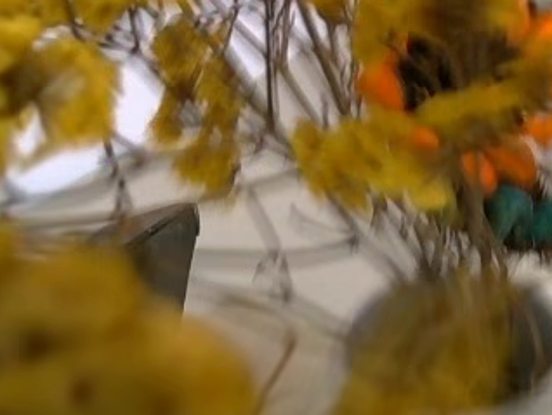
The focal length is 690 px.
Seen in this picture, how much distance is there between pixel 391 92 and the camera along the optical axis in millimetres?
79

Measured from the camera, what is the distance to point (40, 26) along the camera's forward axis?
0.081m

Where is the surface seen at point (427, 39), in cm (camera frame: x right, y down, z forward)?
(1.7, -1.9, 7.5)

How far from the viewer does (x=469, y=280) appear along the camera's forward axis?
125 millimetres

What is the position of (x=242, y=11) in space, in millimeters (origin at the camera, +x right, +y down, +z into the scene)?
(-5, -30, 103)

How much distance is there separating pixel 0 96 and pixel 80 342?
33 millimetres

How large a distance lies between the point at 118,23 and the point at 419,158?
0.137 ft

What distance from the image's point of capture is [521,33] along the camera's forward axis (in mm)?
71

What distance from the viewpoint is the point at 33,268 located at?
0.061 m

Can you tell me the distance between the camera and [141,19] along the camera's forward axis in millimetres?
92

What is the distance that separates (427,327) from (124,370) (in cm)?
7.9

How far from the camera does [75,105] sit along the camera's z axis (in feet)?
0.267

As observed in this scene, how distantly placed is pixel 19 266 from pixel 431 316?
8.6 centimetres

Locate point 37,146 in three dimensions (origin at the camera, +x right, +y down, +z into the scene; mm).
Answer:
(-27, -7, 82)

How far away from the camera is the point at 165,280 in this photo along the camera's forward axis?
95mm

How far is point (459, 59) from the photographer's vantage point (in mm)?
75
